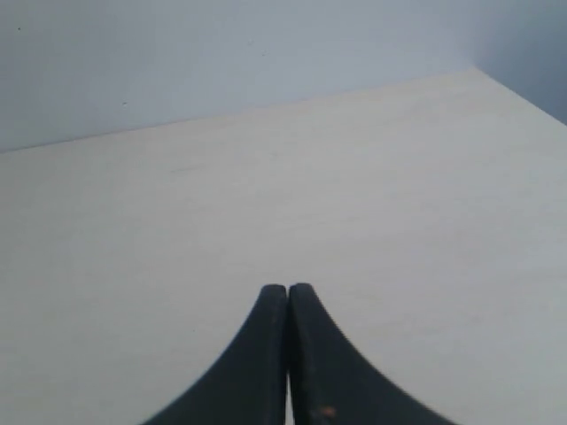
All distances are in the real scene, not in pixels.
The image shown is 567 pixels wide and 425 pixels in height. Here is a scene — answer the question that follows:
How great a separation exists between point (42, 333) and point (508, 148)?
1.614 feet

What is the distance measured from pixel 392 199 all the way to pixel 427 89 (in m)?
0.260

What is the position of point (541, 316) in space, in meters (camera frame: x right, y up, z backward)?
(0.185, -0.086, -0.315)

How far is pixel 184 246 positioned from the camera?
0.422 m

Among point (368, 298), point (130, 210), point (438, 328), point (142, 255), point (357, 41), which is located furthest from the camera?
point (357, 41)

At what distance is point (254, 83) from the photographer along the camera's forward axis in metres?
0.621

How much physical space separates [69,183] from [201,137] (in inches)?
6.81

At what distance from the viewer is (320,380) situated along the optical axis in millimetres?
73

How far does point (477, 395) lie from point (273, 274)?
17.5cm

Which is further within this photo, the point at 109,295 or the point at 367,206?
the point at 367,206

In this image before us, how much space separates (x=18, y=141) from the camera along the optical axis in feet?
2.044

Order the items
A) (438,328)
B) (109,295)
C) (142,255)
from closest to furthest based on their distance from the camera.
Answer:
(438,328), (109,295), (142,255)

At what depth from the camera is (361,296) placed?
34.9 cm

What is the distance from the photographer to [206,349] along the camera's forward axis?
32.6 centimetres

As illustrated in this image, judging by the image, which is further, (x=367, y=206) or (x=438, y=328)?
(x=367, y=206)

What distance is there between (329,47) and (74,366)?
483mm

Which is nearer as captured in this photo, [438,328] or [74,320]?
[438,328]

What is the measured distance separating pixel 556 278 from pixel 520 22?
43.9 centimetres

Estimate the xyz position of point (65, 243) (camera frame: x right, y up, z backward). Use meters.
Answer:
(-0.221, -0.048, -0.448)

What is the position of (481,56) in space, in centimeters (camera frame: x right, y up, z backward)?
(29.3, 20.7, -65.0)

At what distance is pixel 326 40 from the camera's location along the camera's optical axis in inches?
23.47

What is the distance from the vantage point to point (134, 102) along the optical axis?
61.2cm

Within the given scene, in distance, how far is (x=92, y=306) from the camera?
0.375 metres
